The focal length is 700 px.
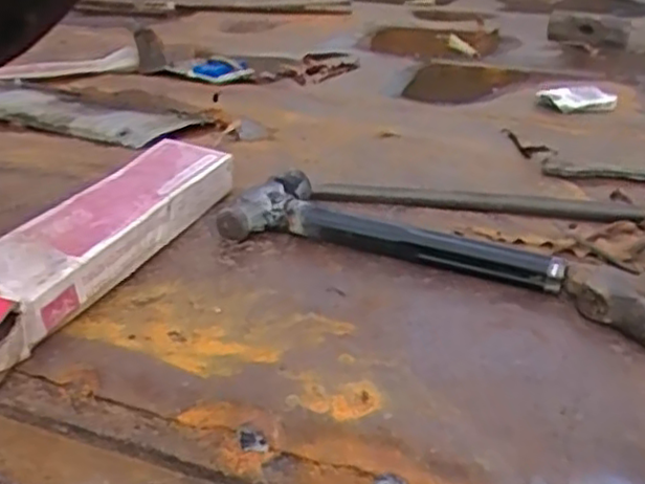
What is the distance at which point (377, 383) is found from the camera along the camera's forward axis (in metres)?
0.429

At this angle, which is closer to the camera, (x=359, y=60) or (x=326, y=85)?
(x=326, y=85)

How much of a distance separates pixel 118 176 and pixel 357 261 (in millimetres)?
227

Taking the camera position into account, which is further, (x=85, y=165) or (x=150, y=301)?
(x=85, y=165)

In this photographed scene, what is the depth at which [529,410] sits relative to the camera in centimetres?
40.3

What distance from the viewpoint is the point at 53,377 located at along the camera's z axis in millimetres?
423

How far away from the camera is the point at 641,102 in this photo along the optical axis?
110.4cm

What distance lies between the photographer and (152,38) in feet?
4.197

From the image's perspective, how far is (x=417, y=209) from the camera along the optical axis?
68.2cm

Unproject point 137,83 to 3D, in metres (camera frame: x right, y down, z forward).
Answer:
(-0.310, -0.267, 1.168)

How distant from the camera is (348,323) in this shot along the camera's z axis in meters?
0.491

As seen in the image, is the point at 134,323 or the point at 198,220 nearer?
the point at 134,323

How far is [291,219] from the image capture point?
0.602 meters

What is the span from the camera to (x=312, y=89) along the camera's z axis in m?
1.166

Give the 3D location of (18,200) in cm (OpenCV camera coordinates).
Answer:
(-28.6, -3.9, 64.7)

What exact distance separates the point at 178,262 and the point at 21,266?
142 mm

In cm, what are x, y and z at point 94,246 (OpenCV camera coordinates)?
(-16.2, 0.3, 49.2)

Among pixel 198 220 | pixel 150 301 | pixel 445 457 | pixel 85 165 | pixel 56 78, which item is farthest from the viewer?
pixel 56 78

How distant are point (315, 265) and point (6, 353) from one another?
246mm

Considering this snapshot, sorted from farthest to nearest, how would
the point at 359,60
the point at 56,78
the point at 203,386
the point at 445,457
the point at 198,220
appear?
the point at 359,60, the point at 56,78, the point at 198,220, the point at 203,386, the point at 445,457

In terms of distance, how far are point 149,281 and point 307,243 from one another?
13.8 cm

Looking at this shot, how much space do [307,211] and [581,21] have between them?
4.238 feet

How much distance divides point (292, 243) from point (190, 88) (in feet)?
2.069
